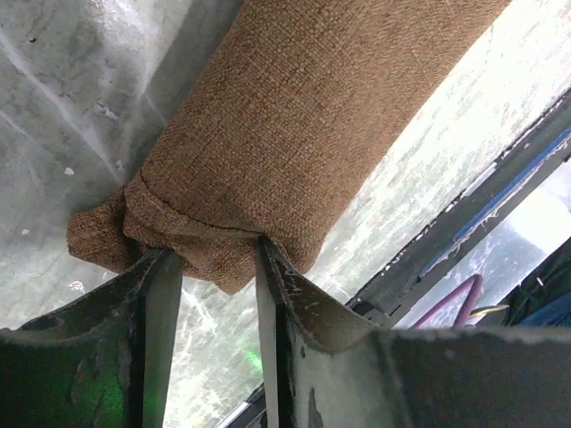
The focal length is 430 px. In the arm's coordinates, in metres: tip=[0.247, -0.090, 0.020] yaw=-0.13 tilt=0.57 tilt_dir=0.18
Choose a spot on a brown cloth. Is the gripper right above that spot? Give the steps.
Brown cloth: at (357, 26)
Going straight down, the gripper lands at: (218, 243)
Offset right in the picture ≈ 0.040 m
Offset up in the picture ≈ 0.071 m
Picture right, in the arm's axes = (cos(yaw), sin(yaw)) = (cos(-0.13), sin(-0.13)) = (0.992, -0.130)
Picture up, in the arm's axes = (-sin(yaw), cos(yaw)) = (0.130, 0.992)
Move = offset right × picture right + offset up × picture up = 0.040 × (0.992, -0.130) + 0.071 × (0.130, 0.992) = (0.049, 0.065) m
New position = tip + move = (0.247, -0.090) + (0.049, 0.065) = (0.296, -0.025) m
Distance to move = √(0.049² + 0.065²) = 0.081 m
Lined up (within 0.02 m)? 0.081 ≥ 0.02, so no
